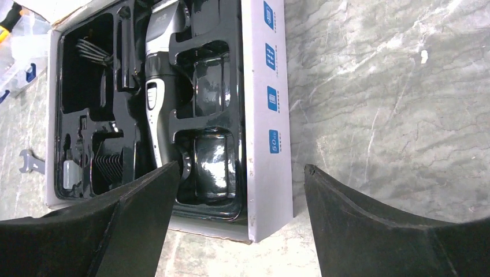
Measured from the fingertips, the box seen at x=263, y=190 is 19 millimetres away.
